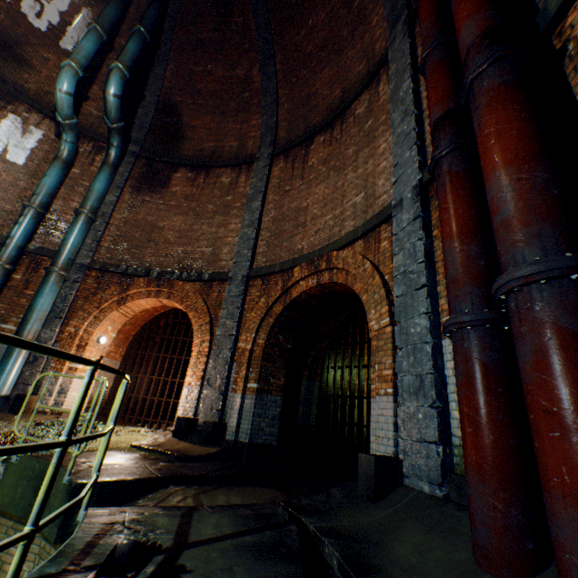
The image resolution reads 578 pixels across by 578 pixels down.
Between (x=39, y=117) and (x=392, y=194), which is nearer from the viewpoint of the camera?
(x=392, y=194)

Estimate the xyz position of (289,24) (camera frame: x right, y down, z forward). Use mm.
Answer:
(20, -9999, 11031)

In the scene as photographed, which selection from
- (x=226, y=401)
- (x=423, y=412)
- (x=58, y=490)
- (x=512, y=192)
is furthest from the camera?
(x=226, y=401)

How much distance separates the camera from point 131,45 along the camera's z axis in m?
9.80

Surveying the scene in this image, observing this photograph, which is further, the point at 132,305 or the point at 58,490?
the point at 132,305

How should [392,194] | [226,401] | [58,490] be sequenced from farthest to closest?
[226,401]
[392,194]
[58,490]

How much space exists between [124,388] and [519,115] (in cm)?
451

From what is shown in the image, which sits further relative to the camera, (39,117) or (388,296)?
(39,117)

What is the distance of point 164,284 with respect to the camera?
9438 mm

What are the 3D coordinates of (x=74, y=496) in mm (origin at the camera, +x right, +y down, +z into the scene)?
(-2717, 2629, 3676)

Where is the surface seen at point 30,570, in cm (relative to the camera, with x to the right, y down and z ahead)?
(-356, 388, 401)

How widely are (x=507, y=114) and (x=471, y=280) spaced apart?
4.48ft

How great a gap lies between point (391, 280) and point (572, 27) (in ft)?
11.0

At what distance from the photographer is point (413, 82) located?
568 cm

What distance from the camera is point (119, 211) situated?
34.5ft

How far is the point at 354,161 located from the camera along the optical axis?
745cm

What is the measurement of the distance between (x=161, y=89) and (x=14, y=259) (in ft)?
28.7

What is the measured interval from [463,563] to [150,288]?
31.4 feet

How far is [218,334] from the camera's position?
8.11 metres

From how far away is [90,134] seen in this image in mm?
10928

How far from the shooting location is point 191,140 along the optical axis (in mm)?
12162

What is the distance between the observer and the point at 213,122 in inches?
484

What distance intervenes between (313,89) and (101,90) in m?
8.38
